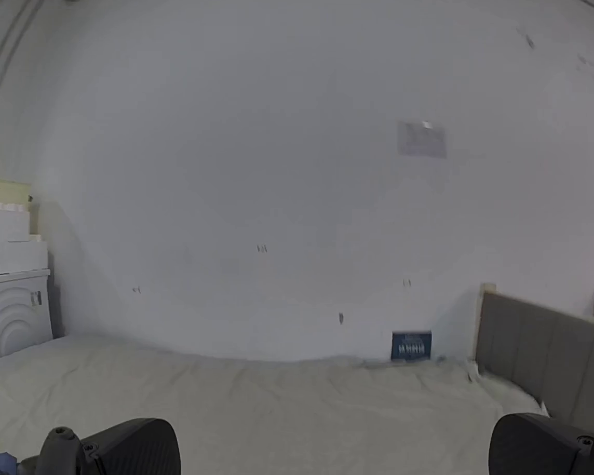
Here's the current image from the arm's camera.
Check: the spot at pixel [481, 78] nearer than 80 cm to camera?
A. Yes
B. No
B. No
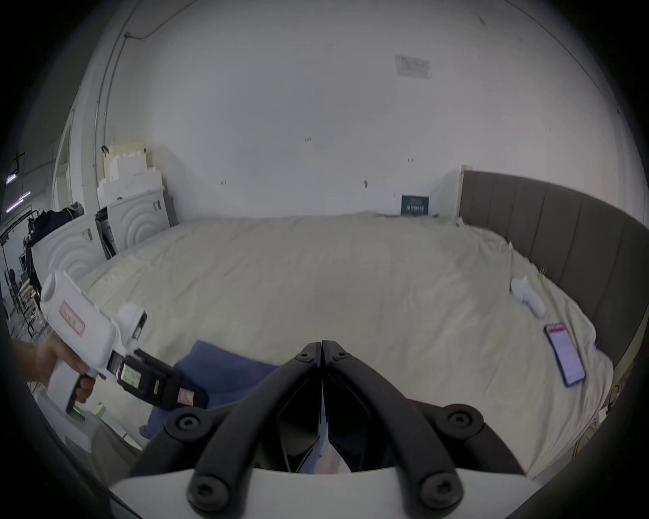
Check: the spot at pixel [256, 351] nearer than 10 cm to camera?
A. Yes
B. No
B. No
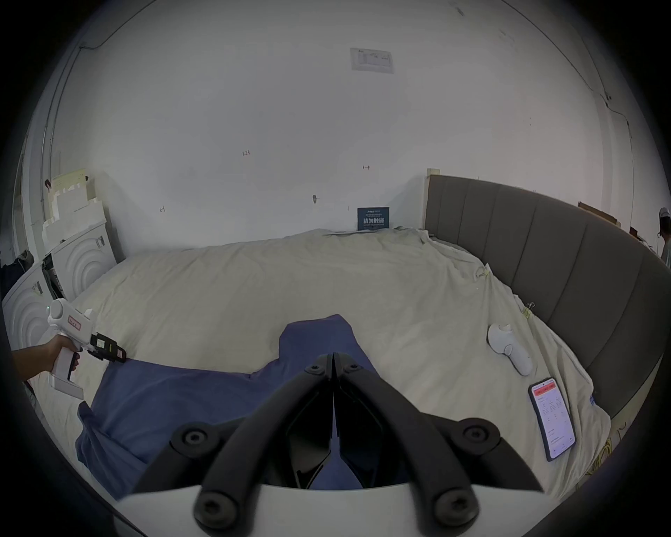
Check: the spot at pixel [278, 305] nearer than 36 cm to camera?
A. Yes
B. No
B. No
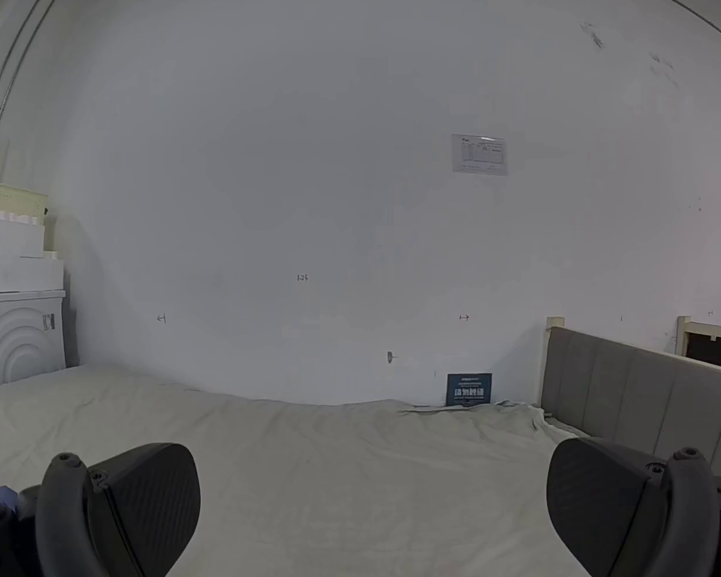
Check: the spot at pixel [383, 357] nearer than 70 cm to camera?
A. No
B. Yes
A. No
